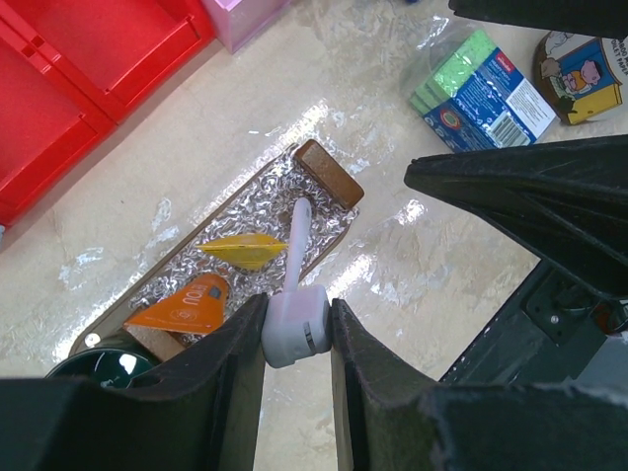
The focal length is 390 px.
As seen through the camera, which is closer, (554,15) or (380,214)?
(554,15)

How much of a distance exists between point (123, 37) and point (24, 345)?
11.63 inches

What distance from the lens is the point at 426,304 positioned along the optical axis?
413mm

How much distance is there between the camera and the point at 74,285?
352 mm

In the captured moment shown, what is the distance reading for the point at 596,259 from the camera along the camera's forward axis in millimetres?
122

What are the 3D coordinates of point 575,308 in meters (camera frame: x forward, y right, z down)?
(0.422, 0.293, 0.082)

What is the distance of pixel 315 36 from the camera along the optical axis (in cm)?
39.4

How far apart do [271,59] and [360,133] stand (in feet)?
0.383

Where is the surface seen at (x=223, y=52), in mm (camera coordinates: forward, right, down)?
(378, -89, -179)

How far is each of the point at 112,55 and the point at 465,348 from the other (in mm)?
463

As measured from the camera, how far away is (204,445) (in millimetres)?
60

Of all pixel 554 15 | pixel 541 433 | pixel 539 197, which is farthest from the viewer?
pixel 554 15

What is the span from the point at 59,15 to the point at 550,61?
489 mm

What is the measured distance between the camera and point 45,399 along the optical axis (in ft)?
0.106

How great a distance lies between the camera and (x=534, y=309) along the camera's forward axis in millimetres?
424

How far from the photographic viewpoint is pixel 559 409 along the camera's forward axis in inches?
1.24

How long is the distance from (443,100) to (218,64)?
220mm

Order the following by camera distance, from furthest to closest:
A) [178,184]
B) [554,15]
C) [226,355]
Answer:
[178,184] → [554,15] → [226,355]

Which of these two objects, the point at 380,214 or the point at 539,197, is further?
the point at 380,214

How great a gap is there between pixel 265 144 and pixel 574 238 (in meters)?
0.307

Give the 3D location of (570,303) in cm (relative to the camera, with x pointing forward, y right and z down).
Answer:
(41.9, 28.6, 7.6)

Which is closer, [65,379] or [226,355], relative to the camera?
[65,379]

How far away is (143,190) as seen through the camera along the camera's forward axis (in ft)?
1.193
